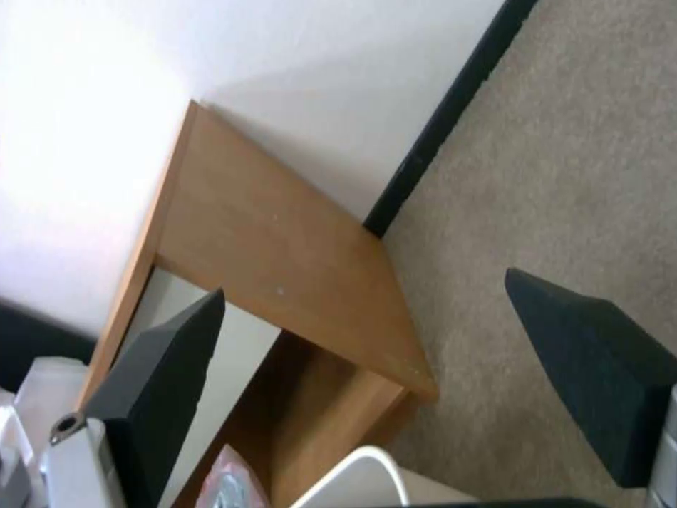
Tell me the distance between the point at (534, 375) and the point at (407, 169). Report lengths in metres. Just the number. 0.403
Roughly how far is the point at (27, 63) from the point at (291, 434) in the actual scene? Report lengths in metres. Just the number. 0.654
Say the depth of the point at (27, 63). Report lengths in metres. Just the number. 0.523
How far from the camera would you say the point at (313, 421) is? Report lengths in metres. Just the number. 0.679
